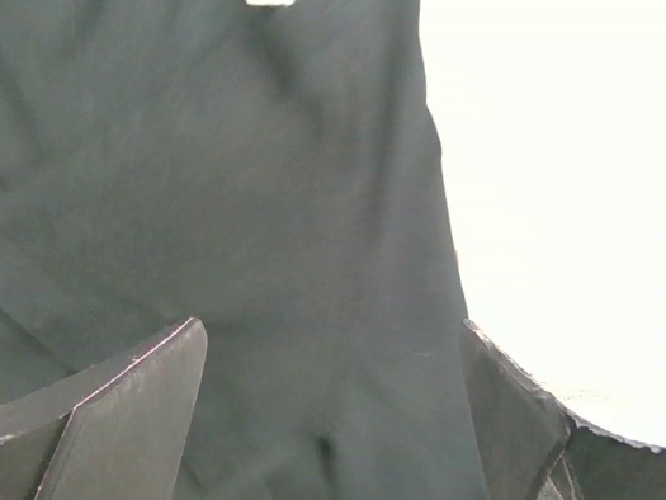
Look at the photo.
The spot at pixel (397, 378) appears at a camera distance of 299 millimeters.
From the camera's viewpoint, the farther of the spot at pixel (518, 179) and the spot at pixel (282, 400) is the spot at pixel (518, 179).
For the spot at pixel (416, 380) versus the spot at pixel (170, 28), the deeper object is the spot at pixel (416, 380).
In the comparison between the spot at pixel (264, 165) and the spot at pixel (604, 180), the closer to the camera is the spot at pixel (264, 165).
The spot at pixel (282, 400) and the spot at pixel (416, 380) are 90 millimeters apart.
